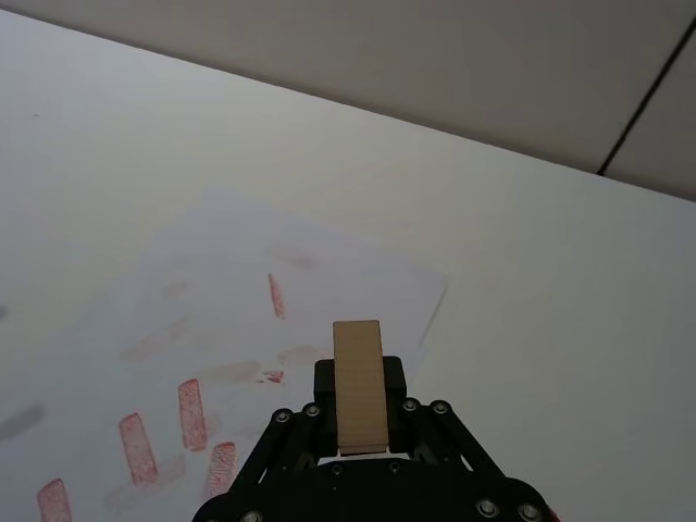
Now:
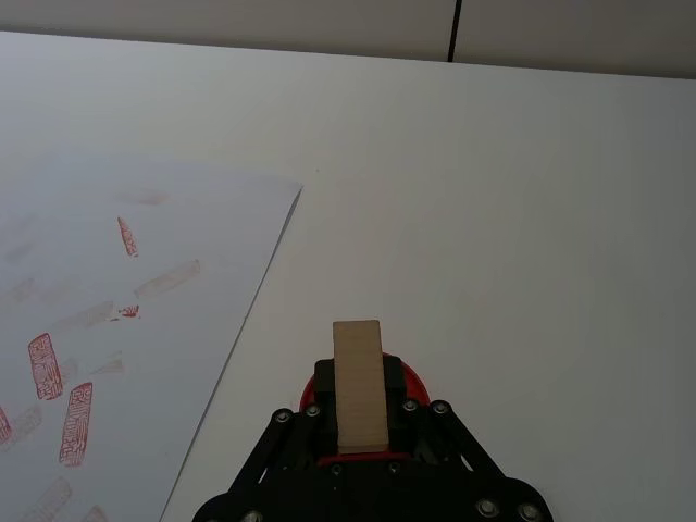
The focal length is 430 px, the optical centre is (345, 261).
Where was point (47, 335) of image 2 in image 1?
[196, 381]
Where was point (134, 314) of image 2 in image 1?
[278, 380]
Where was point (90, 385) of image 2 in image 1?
[233, 446]
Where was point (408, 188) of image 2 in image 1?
[555, 306]
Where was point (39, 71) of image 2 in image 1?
[205, 105]
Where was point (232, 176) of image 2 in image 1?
[380, 254]
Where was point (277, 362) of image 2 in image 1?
hidden
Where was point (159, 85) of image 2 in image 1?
[315, 141]
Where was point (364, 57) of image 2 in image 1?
[518, 153]
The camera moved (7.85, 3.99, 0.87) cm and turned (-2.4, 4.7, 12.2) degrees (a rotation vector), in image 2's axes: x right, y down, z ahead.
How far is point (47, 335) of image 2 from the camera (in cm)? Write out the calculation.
Same point in image 1: (196, 381)
Lens distortion: small
Without the rotation = (196, 381) rotated by (2.4, -4.7, -12.2) degrees = (185, 398)
Shift in x = 185 - 47 = 138 px
Pixels from centre = 185 - 345 = -160 px
Depth = (focal length * move right - pixels from centre * move ahead) / shift = (430 * 7.85 - (-160) * 0.87) / 138 = (3375.5 - (-139.2)) / 138 = 3514.7 / 138 = 25.5 cm
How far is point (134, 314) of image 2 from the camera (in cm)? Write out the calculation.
Same point in image 1: (278, 380)
Lens distortion: small
Without the rotation = (278, 380) rotated by (2.4, -4.7, -12.2) degrees = (268, 378)
Shift in x = 268 - 134 = 134 px
Pixels from centre = 268 - 345 = -77 px
Depth = (focal length * move right - pixels from centre * move ahead) / shift = (430 * 7.85 - (-77) * 0.87) / 134 = (3375.5 - (-66.99)) / 134 = 3442.49 / 134 = 25.7 cm
